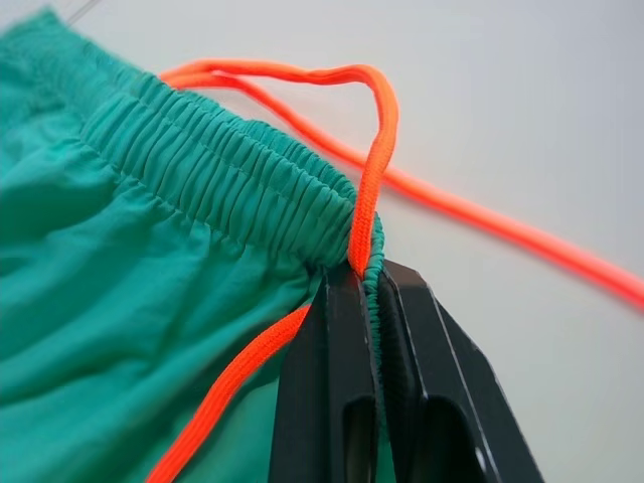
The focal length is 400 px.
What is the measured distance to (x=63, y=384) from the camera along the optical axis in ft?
0.318

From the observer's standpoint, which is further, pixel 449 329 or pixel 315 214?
pixel 315 214

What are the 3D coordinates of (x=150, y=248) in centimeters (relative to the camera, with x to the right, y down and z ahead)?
(-4.5, 0.2, 10.4)

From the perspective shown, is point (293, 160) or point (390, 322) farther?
point (293, 160)

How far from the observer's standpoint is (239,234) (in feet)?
0.332

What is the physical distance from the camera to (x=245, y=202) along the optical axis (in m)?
0.100

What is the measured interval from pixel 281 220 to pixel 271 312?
2.3 centimetres

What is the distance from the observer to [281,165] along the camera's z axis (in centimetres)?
9.7

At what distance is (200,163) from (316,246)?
3.6 cm

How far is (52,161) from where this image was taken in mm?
104

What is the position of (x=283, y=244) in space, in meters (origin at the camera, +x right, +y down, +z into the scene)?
(-0.009, 0.001, 0.100)

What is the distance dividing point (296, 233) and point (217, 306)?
27 millimetres

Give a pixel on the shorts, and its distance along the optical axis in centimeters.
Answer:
(151,263), 10.3 centimeters

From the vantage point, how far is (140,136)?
0.336 ft

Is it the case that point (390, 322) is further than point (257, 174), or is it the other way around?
point (257, 174)

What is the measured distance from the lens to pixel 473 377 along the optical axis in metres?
0.061

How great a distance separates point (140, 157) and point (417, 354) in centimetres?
8.4

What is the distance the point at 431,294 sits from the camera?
0.073 metres
